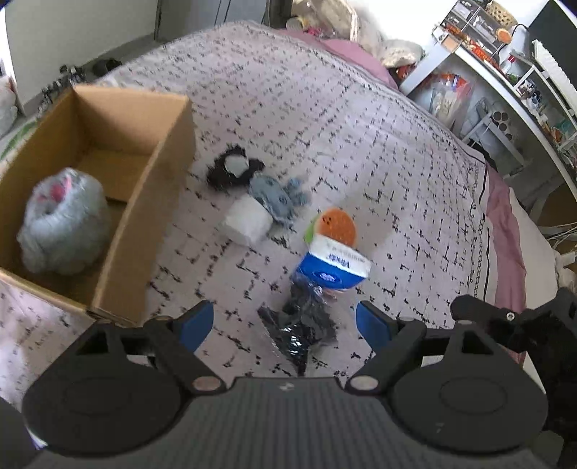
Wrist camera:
Q: Considering the location of the white roll at x=247, y=223, what displacement along the camera's left/right, up/down and forward/back would the bed cover at x=303, y=111 need to reach it? (in centimetres)
A: 6.3 centimetres left, 19.1 centimetres down, 15.3 centimetres back
Q: Is the measured width of the white roll above 7 centimetres? Write 1 for yes and 0 for no.
A: 0
Q: in the photo, does the white roll have to go down or up to get to the cardboard box at x=133, y=139?
A: up
Q: Tell me whether the white roll is left or right of the cardboard box at x=133, y=139 in the image.
A: right
Q: compared to the cardboard box at x=133, y=139, is the bed cover at x=303, y=111 farther from or closer to the camera?
A: farther
